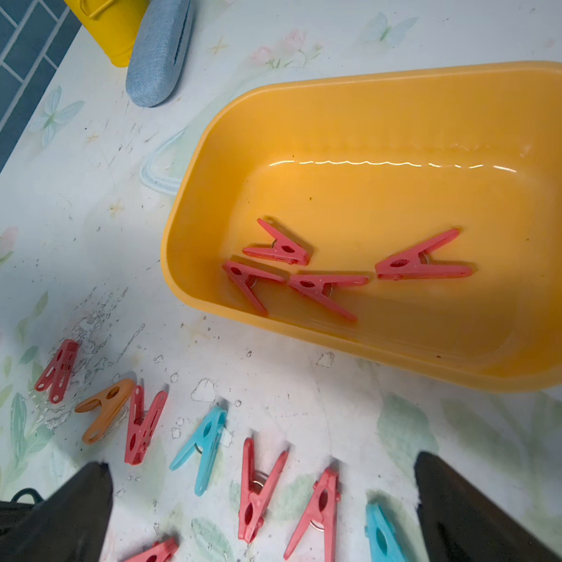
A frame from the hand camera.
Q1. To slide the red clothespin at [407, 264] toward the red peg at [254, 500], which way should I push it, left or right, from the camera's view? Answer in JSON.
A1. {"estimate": "left"}

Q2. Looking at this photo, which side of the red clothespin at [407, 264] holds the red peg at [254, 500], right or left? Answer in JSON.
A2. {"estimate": "left"}

